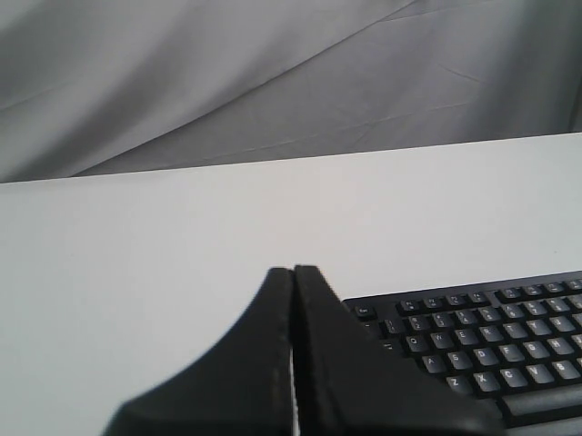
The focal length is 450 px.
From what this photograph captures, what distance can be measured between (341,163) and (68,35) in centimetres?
56.0

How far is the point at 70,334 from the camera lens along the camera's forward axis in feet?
1.238

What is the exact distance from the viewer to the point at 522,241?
1.504 feet

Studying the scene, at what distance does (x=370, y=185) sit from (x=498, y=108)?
0.675m

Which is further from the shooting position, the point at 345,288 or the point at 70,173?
the point at 70,173

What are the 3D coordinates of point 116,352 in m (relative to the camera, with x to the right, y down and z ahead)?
(-0.137, 0.123, 0.359)

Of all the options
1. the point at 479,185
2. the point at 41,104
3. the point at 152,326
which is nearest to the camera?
the point at 152,326

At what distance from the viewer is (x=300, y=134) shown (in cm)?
104.5

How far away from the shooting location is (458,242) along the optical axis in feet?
1.507

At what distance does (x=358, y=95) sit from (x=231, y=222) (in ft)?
2.035

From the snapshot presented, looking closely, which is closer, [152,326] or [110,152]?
[152,326]

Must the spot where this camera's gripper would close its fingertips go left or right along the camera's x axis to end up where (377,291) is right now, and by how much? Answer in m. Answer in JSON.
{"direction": "right", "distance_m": 0.078}

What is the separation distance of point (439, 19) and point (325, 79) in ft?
0.890

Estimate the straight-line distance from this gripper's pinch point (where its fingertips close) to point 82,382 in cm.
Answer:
28.7

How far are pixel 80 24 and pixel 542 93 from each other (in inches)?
38.97

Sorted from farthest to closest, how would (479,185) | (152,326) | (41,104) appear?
(41,104) → (479,185) → (152,326)

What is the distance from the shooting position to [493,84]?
1.044 meters

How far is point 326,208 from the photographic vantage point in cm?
52.7

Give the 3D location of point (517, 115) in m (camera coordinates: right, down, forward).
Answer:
(0.546, -0.196, 1.079)

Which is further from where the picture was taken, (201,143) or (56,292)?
(201,143)

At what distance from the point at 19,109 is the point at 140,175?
0.407 m

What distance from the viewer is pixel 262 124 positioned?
3.321 ft

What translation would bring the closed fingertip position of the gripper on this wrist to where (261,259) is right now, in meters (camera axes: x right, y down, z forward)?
(-0.030, 0.031, 0.335)

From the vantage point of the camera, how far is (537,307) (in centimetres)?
34.6

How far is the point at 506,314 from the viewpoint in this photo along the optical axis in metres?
0.341

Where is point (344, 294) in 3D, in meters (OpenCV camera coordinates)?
(0.049, 0.086, 0.396)

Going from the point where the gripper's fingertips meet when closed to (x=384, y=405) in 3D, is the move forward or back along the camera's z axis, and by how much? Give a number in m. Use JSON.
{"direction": "back", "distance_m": 0.071}
